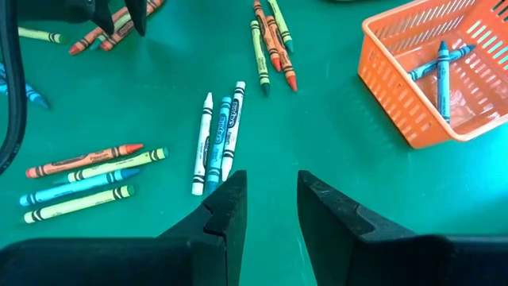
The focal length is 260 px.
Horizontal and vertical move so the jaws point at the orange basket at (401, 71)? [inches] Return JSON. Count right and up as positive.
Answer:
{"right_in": 4, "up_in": 1}
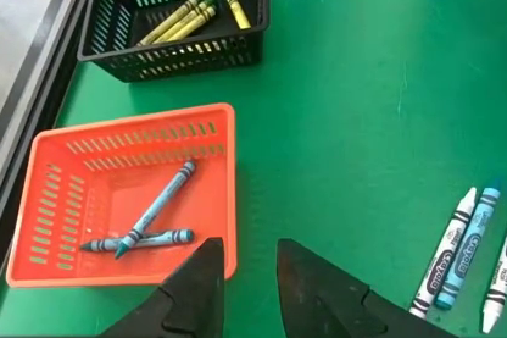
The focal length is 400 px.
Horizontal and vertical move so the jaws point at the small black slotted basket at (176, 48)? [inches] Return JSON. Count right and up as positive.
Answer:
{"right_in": -2, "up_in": 2}
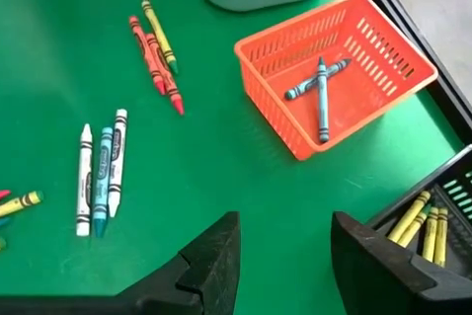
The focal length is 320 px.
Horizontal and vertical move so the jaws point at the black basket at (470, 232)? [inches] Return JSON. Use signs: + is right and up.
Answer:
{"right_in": 7, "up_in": -4}
